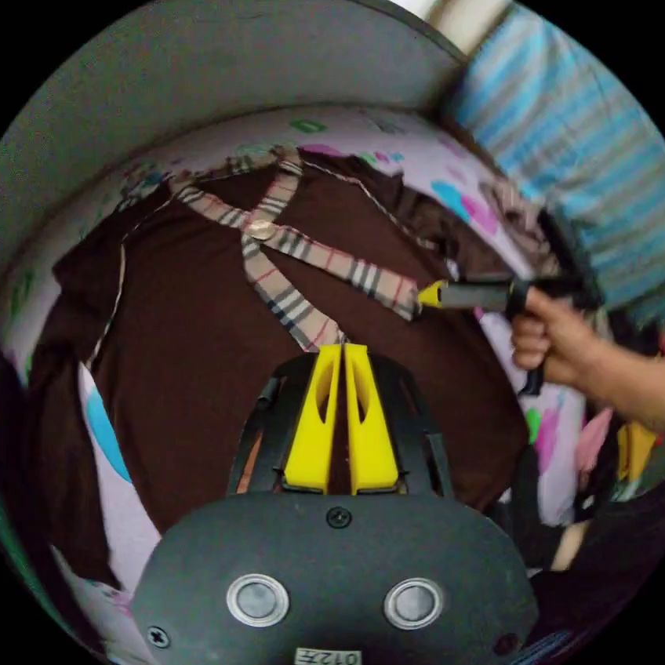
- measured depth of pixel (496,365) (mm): 270
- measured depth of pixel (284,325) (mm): 231
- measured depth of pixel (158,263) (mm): 221
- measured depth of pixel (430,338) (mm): 261
